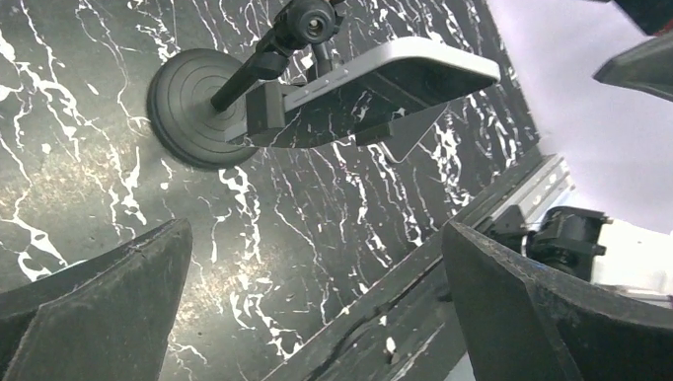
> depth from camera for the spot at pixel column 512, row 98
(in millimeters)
729
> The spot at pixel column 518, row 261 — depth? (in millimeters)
105
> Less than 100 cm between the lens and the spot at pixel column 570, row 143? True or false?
True
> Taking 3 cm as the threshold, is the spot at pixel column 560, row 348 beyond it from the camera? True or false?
True
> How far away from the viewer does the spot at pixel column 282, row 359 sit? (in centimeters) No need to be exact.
40
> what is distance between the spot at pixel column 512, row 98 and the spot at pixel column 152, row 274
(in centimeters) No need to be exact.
73
